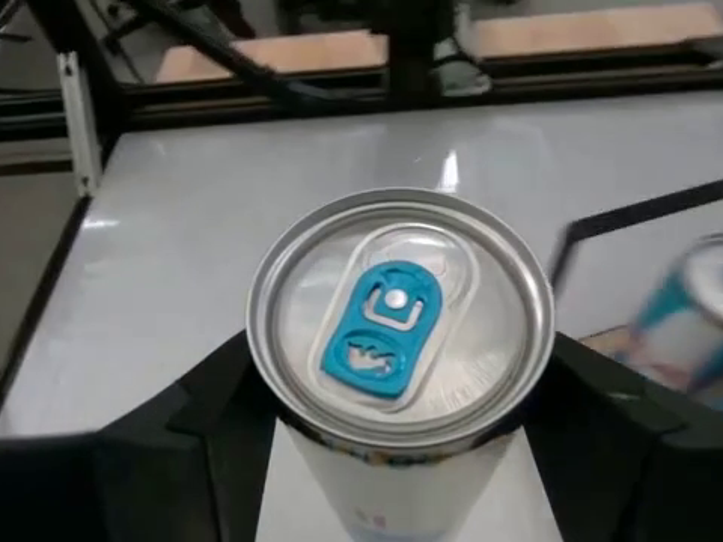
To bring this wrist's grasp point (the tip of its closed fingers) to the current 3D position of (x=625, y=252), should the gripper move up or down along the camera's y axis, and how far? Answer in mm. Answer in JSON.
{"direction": "up", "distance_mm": 35}

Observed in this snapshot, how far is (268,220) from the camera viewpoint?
1.617 feet

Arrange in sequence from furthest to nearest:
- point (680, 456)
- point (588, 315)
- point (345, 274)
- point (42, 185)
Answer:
point (42, 185) > point (588, 315) > point (345, 274) > point (680, 456)

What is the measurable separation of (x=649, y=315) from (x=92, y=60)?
23.16 inches

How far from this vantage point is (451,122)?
56.0cm

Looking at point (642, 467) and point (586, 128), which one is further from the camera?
point (586, 128)

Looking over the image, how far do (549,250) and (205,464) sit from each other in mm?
430

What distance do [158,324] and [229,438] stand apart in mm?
396

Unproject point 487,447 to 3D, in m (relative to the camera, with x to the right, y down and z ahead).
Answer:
(0.019, 0.027, 0.076)

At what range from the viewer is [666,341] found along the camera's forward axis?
231mm

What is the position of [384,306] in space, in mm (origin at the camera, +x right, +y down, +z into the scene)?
(4, 6, 81)

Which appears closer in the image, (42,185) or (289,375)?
(289,375)

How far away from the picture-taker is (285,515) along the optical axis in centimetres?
33.1

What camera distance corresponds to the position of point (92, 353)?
16.43 inches

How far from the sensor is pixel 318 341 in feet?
0.256

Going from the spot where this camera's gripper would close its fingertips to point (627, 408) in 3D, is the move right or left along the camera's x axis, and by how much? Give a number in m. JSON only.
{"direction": "right", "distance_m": 0.029}

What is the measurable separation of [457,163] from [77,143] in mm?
416

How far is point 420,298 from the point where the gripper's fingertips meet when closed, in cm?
3.1

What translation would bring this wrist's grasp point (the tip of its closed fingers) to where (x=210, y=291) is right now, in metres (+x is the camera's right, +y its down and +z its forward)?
(-0.147, 0.000, 0.338)

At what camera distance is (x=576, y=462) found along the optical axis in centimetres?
7.9

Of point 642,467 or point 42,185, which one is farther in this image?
point 42,185

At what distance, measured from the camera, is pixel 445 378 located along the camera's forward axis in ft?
0.247

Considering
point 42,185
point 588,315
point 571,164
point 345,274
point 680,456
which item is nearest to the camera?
point 680,456

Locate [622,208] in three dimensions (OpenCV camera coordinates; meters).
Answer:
(0.124, -0.030, 0.234)

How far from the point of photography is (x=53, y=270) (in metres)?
0.476

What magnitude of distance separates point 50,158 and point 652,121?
697mm

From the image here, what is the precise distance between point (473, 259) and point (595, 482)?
0.039 meters
